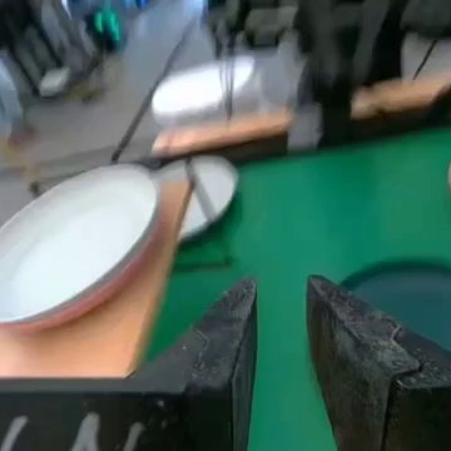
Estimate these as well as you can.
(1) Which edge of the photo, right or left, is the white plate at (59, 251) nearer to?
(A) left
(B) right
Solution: (A)
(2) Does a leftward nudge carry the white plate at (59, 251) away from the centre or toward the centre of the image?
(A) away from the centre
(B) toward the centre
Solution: (A)
